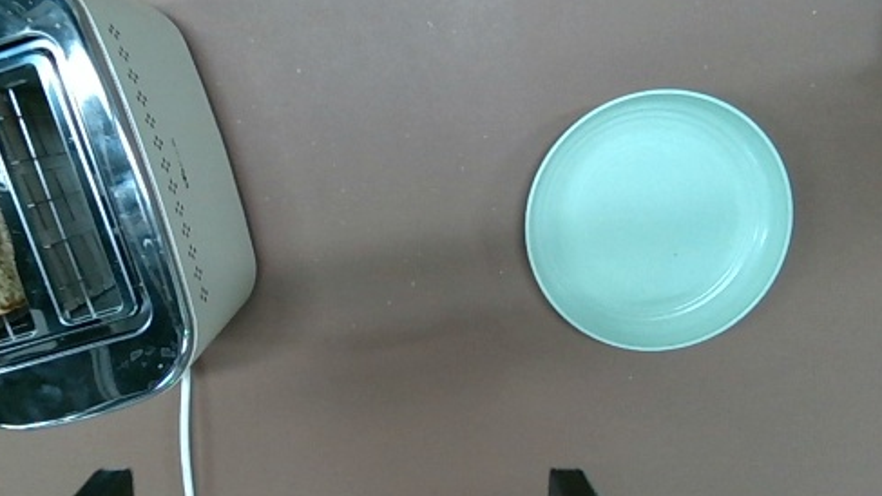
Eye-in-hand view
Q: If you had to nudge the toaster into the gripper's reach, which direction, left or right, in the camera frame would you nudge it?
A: right
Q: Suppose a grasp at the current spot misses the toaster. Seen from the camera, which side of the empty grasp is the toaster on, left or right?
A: left
